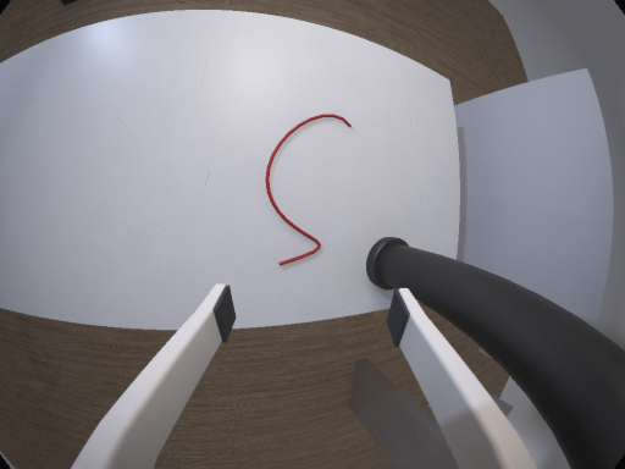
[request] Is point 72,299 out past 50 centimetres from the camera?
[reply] nope
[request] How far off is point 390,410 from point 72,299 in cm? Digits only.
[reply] 142.6
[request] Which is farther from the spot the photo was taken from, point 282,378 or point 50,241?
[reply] point 282,378
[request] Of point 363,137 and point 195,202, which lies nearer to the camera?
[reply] point 195,202
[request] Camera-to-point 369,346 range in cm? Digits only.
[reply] 142.8
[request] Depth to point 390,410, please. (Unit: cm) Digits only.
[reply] 101.3
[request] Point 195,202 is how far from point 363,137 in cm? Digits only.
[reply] 27.2
